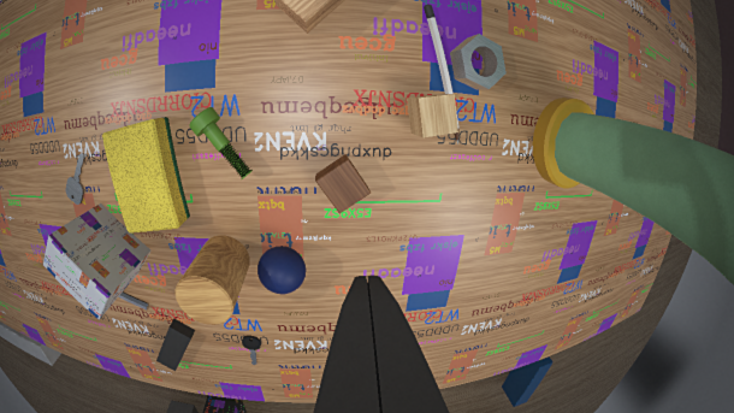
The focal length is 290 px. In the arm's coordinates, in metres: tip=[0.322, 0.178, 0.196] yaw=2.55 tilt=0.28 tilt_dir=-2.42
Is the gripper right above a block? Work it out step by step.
Block: pixel (342, 183)
Where the gripper would land: (343, 197)
Gap right in the picture ≈ -0.001 m
Gap up in the picture ≈ 0.010 m
Picture right, in the arm's axes = (cos(yaw), sin(yaw)) = (cos(2.55), sin(2.55)) = (-0.830, 0.558)
Picture up, in the arm's axes = (-sin(yaw), cos(yaw)) = (-0.558, -0.830)
Move = gap right × picture right + gap up × picture up = -0.001 × (-0.830, 0.558) + 0.010 × (-0.558, -0.830) = (-0.005, -0.009) m
New position = tip + move = (0.322, 0.178) + (-0.005, -0.009) = (0.317, 0.169) m
Length of the move = √((-0.005)² + (-0.009)²) = 0.010 m
Lined up (within 0.02 m)? 0.010 < 0.02, so yes
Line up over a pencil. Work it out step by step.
Pencil: pixel (439, 53)
Where the gripper would land: (343, 197)
Gap right in the picture ≈ 0.077 m
Gap up in the picture ≈ 0.108 m
Picture right, in the arm's axes = (cos(yaw), sin(yaw)) = (cos(2.55), sin(2.55)) = (-0.830, 0.558)
Picture up, in the arm's axes = (-sin(yaw), cos(yaw)) = (-0.558, -0.830)
Move = gap right × picture right + gap up × picture up = 0.077 × (-0.830, 0.558) + 0.108 × (-0.558, -0.830) = (-0.124, -0.047) m
New position = tip + move = (0.322, 0.178) + (-0.124, -0.047) = (0.198, 0.131) m
Length of the move = √((-0.124)² + (-0.047)²) = 0.133 m
Lined up already (within 0.02 m)? 0.133 ≥ 0.02, so no
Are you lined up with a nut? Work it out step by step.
Nut: pixel (489, 58)
Where the gripper would land: (343, 197)
Gap right in the picture ≈ 0.121 m
Gap up in the picture ≈ 0.109 m
Picture right, in the arm's axes = (cos(yaw), sin(yaw)) = (cos(2.55), sin(2.55)) = (-0.830, 0.558)
Picture up, in the arm's axes = (-sin(yaw), cos(yaw)) = (-0.558, -0.830)
Move = gap right × picture right + gap up × picture up = 0.121 × (-0.830, 0.558) + 0.109 × (-0.558, -0.830) = (-0.161, -0.023) m
New position = tip + move = (0.322, 0.178) + (-0.161, -0.023) = (0.161, 0.155) m
Length of the move = √((-0.161)² + (-0.023)²) = 0.163 m
Lined up (within 0.02 m)? 0.163 ≥ 0.02, so no
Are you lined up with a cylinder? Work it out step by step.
Cylinder: pixel (213, 281)
Where the gripper would land: (343, 197)
Gap right in the picture ≈ -0.092 m
Gap up in the picture ≈ -0.041 m
Picture right, in the arm's axes = (cos(yaw), sin(yaw)) = (cos(2.55), sin(2.55)) = (-0.830, 0.558)
Picture up, in the arm's axes = (-sin(yaw), cos(yaw)) = (-0.558, -0.830)
Move = gap right × picture right + gap up × picture up = -0.092 × (-0.830, 0.558) + (-0.041) × (-0.558, -0.830) = (0.099, -0.017) m
New position = tip + move = (0.322, 0.178) + (0.099, -0.017) = (0.421, 0.161) m
Length of the move = √(0.099² + (-0.017)²) = 0.100 m
Lined up (within 0.02 m)? 0.100 ≥ 0.02, so no
